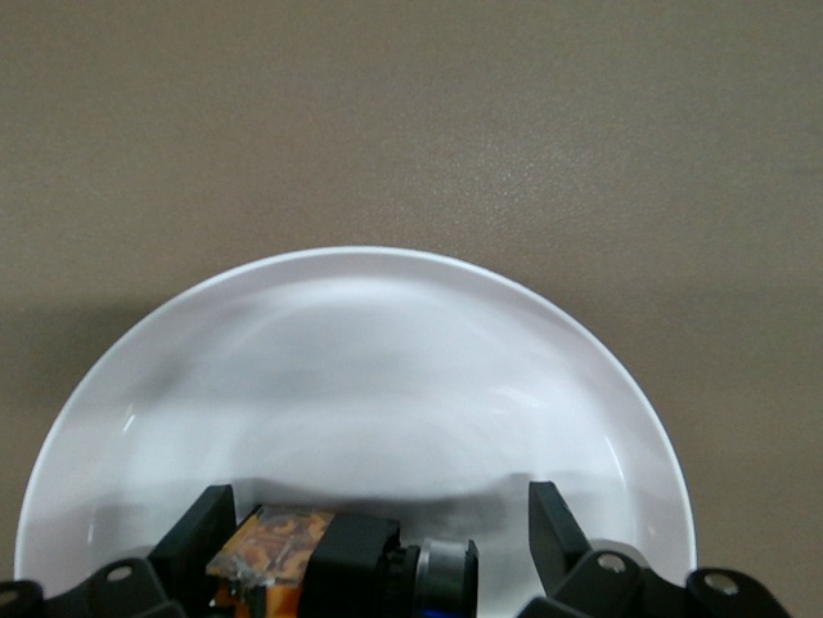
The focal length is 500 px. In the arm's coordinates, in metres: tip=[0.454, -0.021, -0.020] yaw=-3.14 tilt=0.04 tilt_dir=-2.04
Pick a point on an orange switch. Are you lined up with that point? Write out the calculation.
Orange switch: at (337, 561)
Where the gripper would land: (381, 492)
Gap right in the picture ≈ -0.009 m
Gap up in the picture ≈ 0.004 m
Picture right, in the arm's axes = (cos(yaw), sin(yaw)) = (cos(-3.14), sin(-3.14)) = (-1.000, -0.002)
Picture up, in the arm's axes = (-sin(yaw), cos(yaw)) = (0.002, -1.000)
Move = gap right × picture right + gap up × picture up = -0.009 × (-1.000, -0.002) + 0.004 × (0.002, -1.000) = (0.009, -0.004) m
Target = tip + move = (0.454, -0.021) + (0.009, -0.004) = (0.463, -0.025) m
Distance to move = √(0.009² + (-0.004)²) = 0.010 m
Lined up (within 0.02 m)? 0.010 < 0.02, so yes
